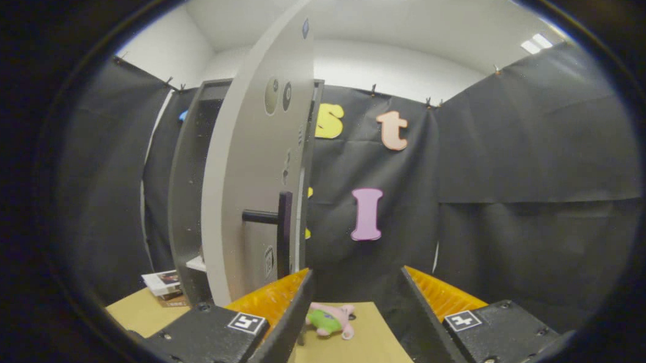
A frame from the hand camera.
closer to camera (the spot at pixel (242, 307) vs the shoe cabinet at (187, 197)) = the spot at pixel (242, 307)
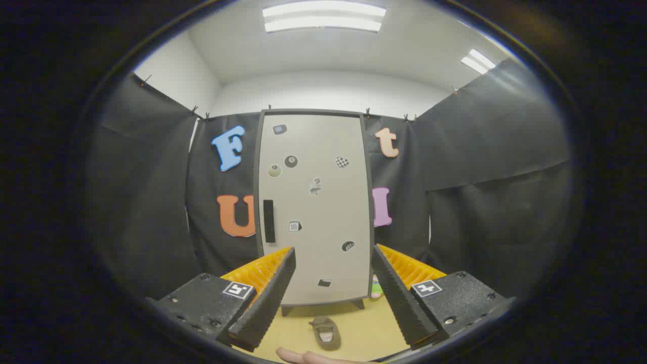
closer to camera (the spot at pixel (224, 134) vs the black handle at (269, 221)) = the black handle at (269, 221)
